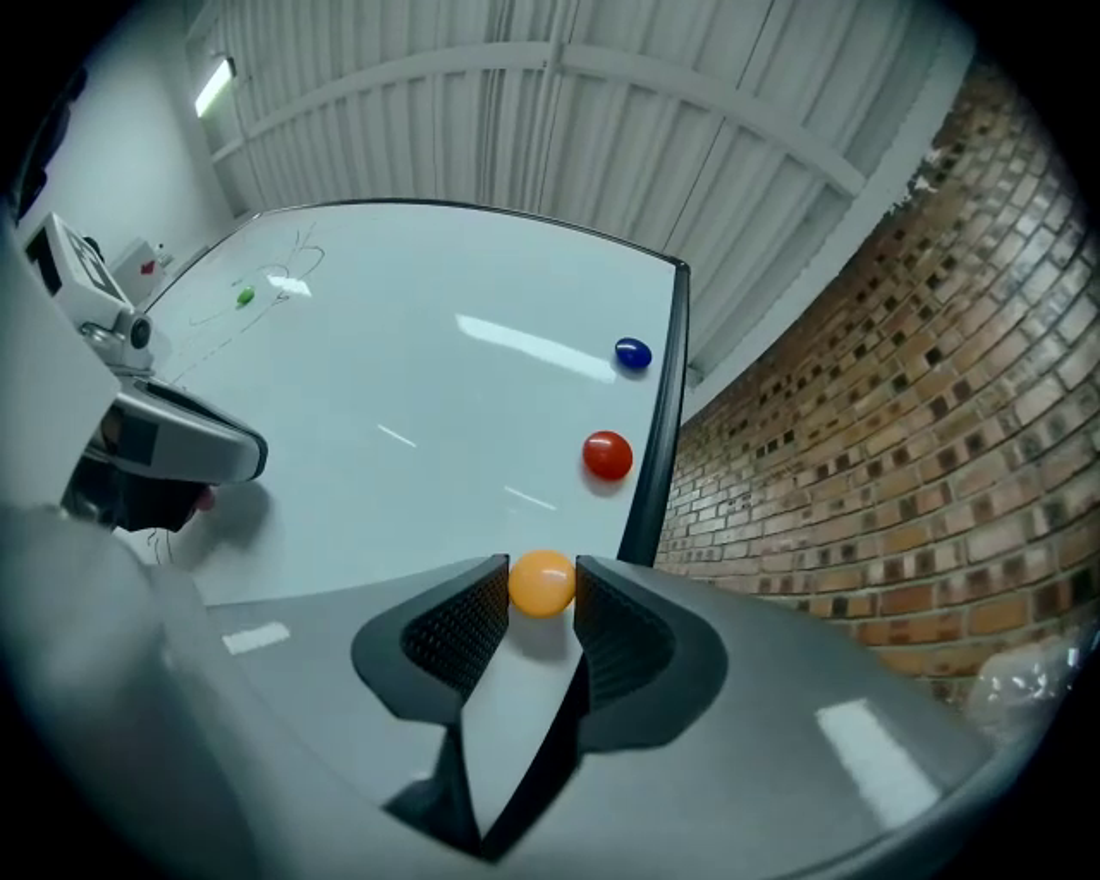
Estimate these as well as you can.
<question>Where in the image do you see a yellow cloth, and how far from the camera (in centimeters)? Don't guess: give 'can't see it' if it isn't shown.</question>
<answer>can't see it</answer>
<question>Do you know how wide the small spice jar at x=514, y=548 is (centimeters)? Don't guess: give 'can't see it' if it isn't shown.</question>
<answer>can't see it</answer>
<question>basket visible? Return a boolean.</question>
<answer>false</answer>
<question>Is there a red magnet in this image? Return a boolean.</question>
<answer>true</answer>
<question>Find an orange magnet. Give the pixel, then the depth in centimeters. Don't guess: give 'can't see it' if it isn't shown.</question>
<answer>x=542, y=583, 11.0cm</answer>
